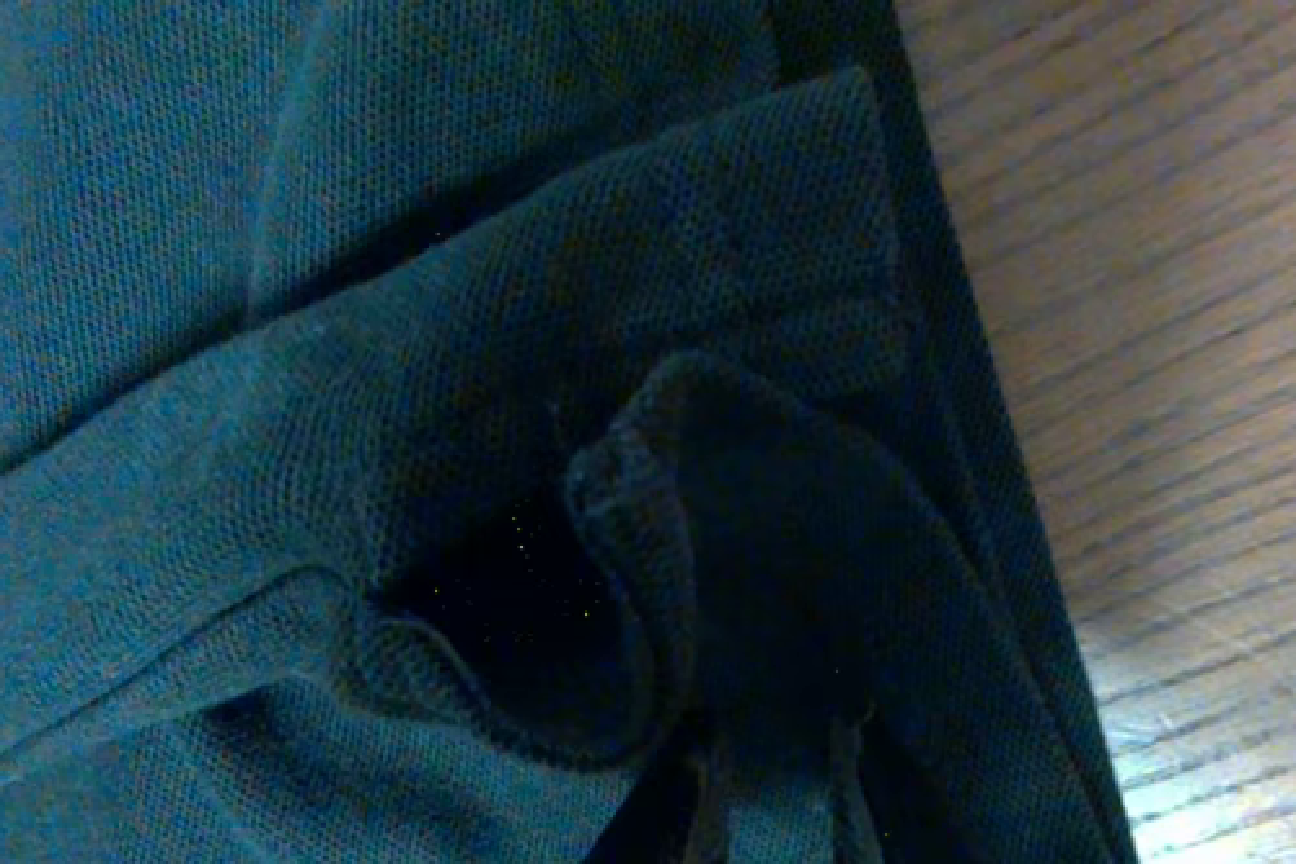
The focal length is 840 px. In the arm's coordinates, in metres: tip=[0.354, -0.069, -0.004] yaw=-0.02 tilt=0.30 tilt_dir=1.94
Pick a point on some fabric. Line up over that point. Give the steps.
Fabric: pixel (508, 604)
Where the gripper would land: (776, 748)
Gap right in the picture ≈ -0.033 m
Gap up in the picture ≈ 0.015 m
Picture right, in the arm's axes = (cos(yaw), sin(yaw)) = (cos(-0.02), sin(-0.02)) = (1.000, -0.020)
Picture up, in the arm's axes = (-sin(yaw), cos(yaw)) = (0.020, 1.000)
Move = gap right · picture right + gap up · picture up = -0.033 · (1.000, -0.020) + 0.015 · (0.020, 1.000) = (-0.033, 0.016) m
Target = tip + move = (0.354, -0.069) + (-0.033, 0.016) = (0.321, -0.053) m
Length of the move = √((-0.033)² + 0.016²) = 0.037 m
Lined up before moving (within 0.02 m)? 0.037 ≥ 0.02, so no
